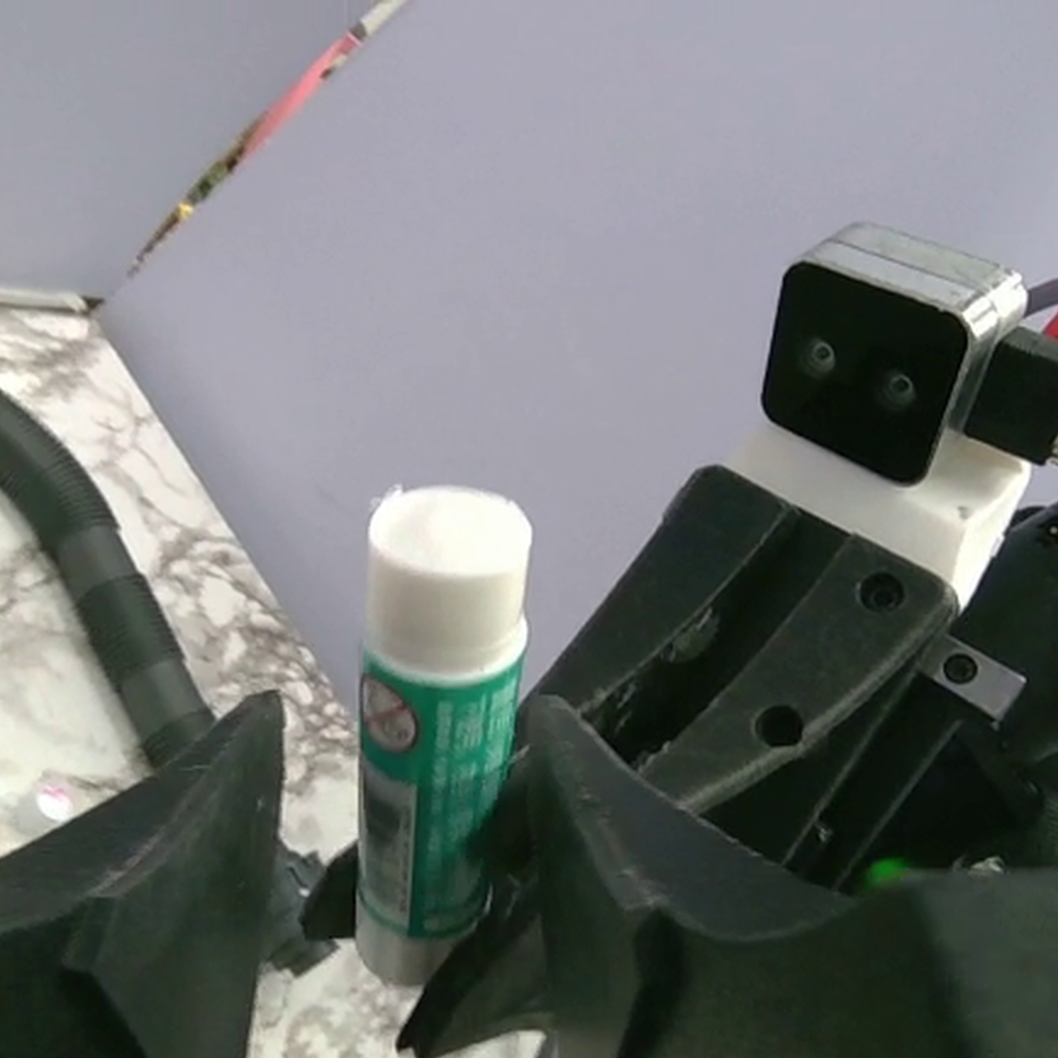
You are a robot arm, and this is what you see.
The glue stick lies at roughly 4 in from the camera.
